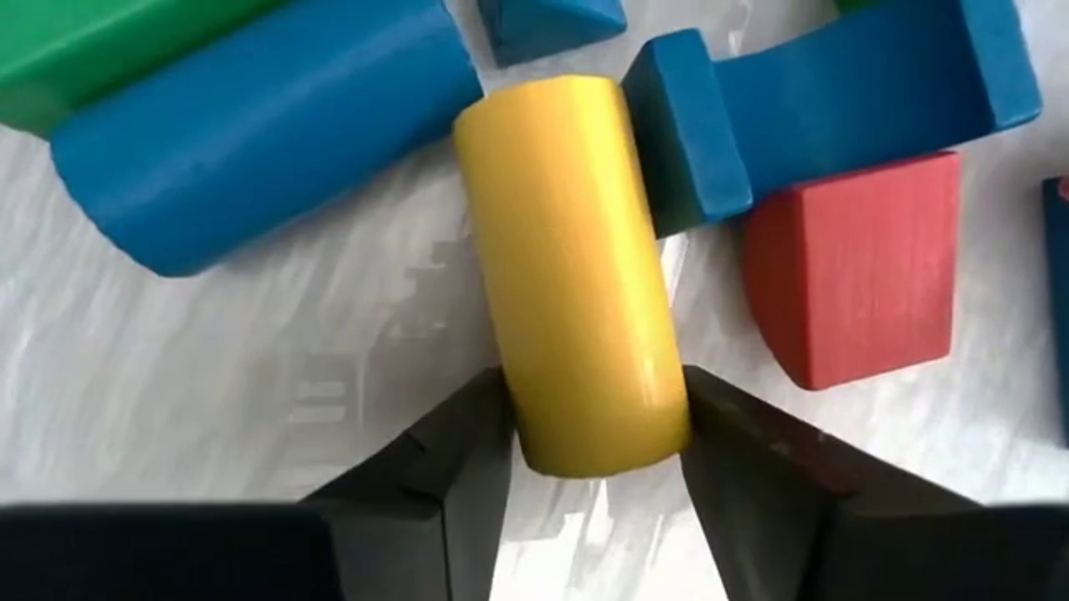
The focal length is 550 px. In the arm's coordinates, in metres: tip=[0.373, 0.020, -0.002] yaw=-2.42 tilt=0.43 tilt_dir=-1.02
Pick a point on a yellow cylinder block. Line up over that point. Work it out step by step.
Yellow cylinder block: at (568, 251)
Spot straight below the gripper: (586, 392)
Offset right in the image ≈ -0.008 m
Offset up in the image ≈ 0.024 m
Image right, in the arm's axes = (cos(yaw), sin(yaw)) = (cos(-2.42), sin(-2.42)) = (-0.751, -0.661)
Image up, in the arm's axes = (-sin(yaw), cos(yaw)) = (0.661, -0.751)
Move = offset right · image right + offset up · image up = -0.008 · (-0.751, -0.661) + 0.024 · (0.661, -0.751) = (0.022, -0.013) m
Goal = tip + move = (0.373, 0.020) + (0.022, -0.013) = (0.395, 0.007) m
Distance to move = √(0.022² + (-0.013)²) = 0.026 m
Lined up before moving (within 0.02 m)? 0.026 ≥ 0.02, so no
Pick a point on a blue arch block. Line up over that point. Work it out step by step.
Blue arch block: at (835, 92)
Spot straight below the gripper: (586, 392)
Offset right in the image ≈ 0.046 m
Offset up in the image ≈ 0.058 m
Image right, in the arm's axes = (cos(yaw), sin(yaw)) = (cos(-2.42), sin(-2.42)) = (-0.751, -0.661)
Image up, in the arm's axes = (-sin(yaw), cos(yaw)) = (0.661, -0.751)
Move = offset right · image right + offset up · image up = 0.046 · (-0.751, -0.661) + 0.058 · (0.661, -0.751) = (0.004, -0.074) m
Goal = tip + move = (0.373, 0.020) + (0.004, -0.074) = (0.377, -0.054) m
Distance to move = √(0.004² + (-0.074)²) = 0.074 m
Lined up before moving (within 0.02 m)? 0.074 ≥ 0.02, so no
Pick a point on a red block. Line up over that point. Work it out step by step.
Red block: at (852, 266)
Spot straight below the gripper: (586, 392)
Offset right in the image ≈ 0.042 m
Offset up in the image ≈ 0.024 m
Image right, in the arm's axes = (cos(yaw), sin(yaw)) = (cos(-2.42), sin(-2.42)) = (-0.751, -0.661)
Image up, in the arm's axes = (-sin(yaw), cos(yaw)) = (0.661, -0.751)
Move = offset right · image right + offset up · image up = 0.042 · (-0.751, -0.661) + 0.024 · (0.661, -0.751) = (-0.016, -0.046) m
Goal = tip + move = (0.373, 0.020) + (-0.016, -0.046) = (0.357, -0.026) m
Distance to move = √((-0.016)² + (-0.046)²) = 0.049 m
Lined up before moving (within 0.02 m)? 0.049 ≥ 0.02, so no
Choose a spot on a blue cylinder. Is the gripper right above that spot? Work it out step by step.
Blue cylinder: at (251, 136)
Spot straight below the gripper: (586, 392)
Offset right in the image ≈ -0.054 m
Offset up in the image ≈ 0.039 m
Image right, in the arm's axes = (cos(yaw), sin(yaw)) = (cos(-2.42), sin(-2.42)) = (-0.751, -0.661)
Image up, in the arm's axes = (-sin(yaw), cos(yaw)) = (0.661, -0.751)
Move = offset right · image right + offset up · image up = -0.054 · (-0.751, -0.661) + 0.039 · (0.661, -0.751) = (0.066, 0.006) m
Goal = tip + move = (0.373, 0.020) + (0.066, 0.006) = (0.439, 0.026) m
Distance to move = √(0.066² + 0.006²) = 0.066 m
Lined up (within 0.02 m)? 0.066 ≥ 0.02, so no
